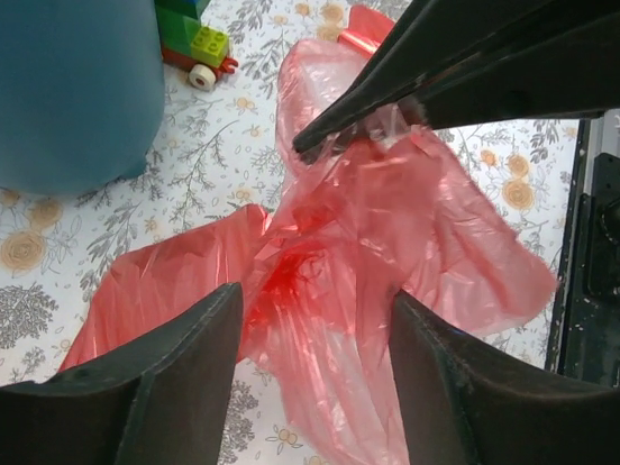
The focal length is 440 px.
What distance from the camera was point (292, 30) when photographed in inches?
22.07

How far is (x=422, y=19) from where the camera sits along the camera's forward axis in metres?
0.115

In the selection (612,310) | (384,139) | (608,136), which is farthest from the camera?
(608,136)

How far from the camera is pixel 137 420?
0.216 feet

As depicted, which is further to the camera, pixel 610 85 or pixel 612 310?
pixel 612 310

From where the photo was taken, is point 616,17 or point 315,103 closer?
point 616,17

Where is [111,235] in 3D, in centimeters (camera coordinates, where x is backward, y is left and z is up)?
(-43.1, 19.3, -0.3)

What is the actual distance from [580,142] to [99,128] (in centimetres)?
56.3

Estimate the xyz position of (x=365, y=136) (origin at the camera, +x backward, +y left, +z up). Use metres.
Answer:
(-0.144, -0.018, 0.031)

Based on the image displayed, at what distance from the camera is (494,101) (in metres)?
0.115

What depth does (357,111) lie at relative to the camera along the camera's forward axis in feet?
0.455

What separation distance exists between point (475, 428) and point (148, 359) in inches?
2.30

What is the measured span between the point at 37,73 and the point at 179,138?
21.4 cm

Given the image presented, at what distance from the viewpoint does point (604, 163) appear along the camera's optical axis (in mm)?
546

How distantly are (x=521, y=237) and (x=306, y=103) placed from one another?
0.409 metres

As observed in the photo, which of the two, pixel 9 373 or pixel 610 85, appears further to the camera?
pixel 9 373

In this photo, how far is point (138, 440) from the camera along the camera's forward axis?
66mm

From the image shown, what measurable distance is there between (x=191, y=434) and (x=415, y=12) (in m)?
0.147

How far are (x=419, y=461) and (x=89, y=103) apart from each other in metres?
0.323

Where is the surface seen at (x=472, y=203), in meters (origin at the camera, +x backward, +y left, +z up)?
(-0.145, -0.054, 0.009)

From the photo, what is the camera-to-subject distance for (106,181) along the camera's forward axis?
42.2 centimetres

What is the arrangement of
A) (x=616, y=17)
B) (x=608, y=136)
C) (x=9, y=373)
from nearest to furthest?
(x=616, y=17) < (x=9, y=373) < (x=608, y=136)

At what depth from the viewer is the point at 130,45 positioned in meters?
0.320
